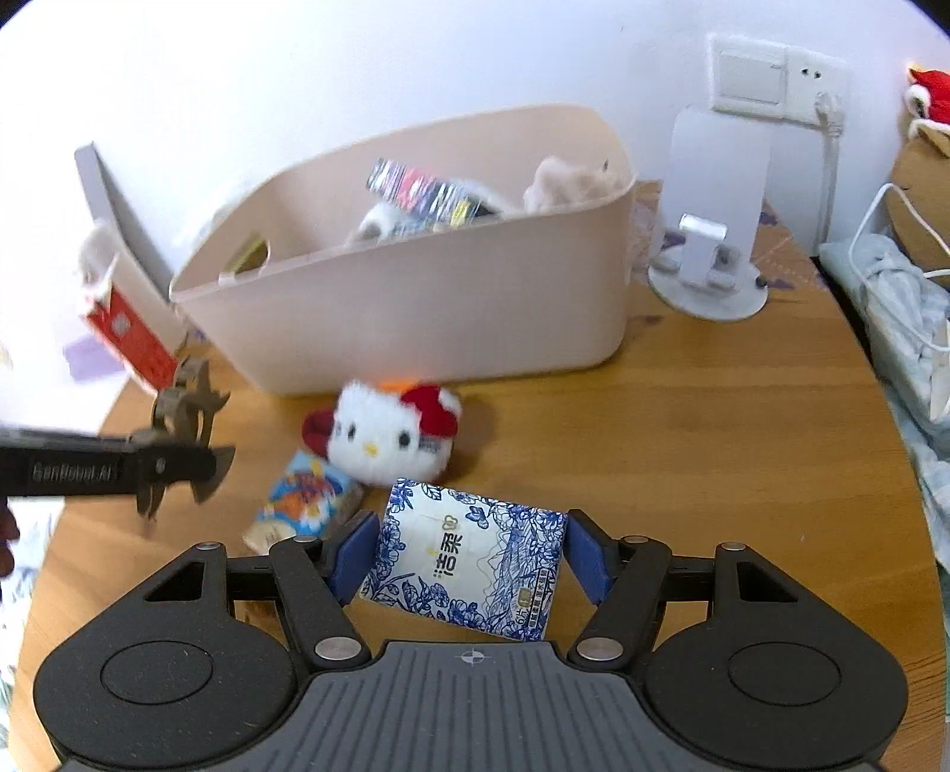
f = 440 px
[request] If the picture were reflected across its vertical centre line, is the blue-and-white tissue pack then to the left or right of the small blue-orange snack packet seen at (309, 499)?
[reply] Left.
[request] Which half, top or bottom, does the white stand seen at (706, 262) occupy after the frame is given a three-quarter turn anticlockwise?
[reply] Bottom.
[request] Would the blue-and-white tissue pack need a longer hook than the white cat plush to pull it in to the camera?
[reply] No.
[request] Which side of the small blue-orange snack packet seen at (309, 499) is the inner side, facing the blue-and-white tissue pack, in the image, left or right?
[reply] Right.
